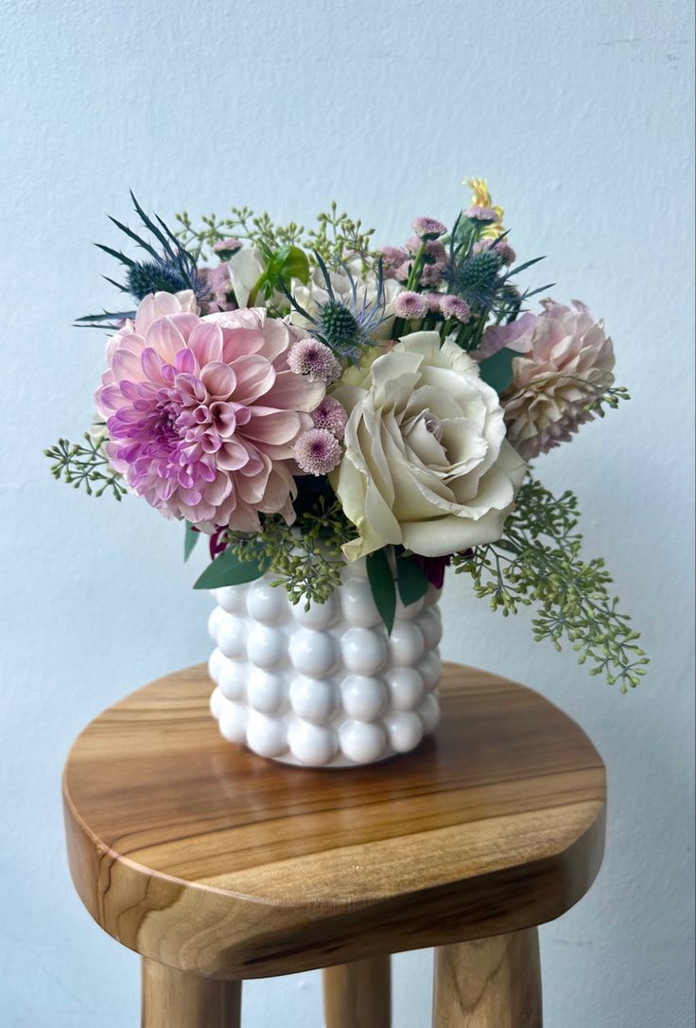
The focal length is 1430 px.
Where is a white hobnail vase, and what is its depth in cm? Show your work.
Location: (323, 672)
Edges: (209, 662), (437, 685)
Apparent size = √((437 - 209)² + (685 - 662)²) = 229 px
Real size ≈ 12.9 cm
Depth = focal length · real size / apparent size = 1430 · 12.9 / 229 = 80.6 cm
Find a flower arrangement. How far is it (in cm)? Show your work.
Location: (355, 413)
Edges: (79, 319), (635, 631)
Apparent size = √((635 - 79)² + (631 - 319)²) = 638 px
Real size ≈ 32.8 cm
Depth = focal length · real size / apparent size = 1430 · 32.8 / 638 = 73.5 cm
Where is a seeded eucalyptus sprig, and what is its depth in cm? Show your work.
Location: (557, 585)
Edges: (506, 523), (637, 684)
Apparent size = √((637 - 506)² + (684 - 523)²) = 208 px
Real size ≈ 11.1 cm
Depth = focal length · real size / apparent size = 1430 · 11.1 / 208 = 76.3 cm
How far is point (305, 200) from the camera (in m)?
1.058
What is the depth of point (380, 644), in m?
0.793
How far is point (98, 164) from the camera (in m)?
1.015
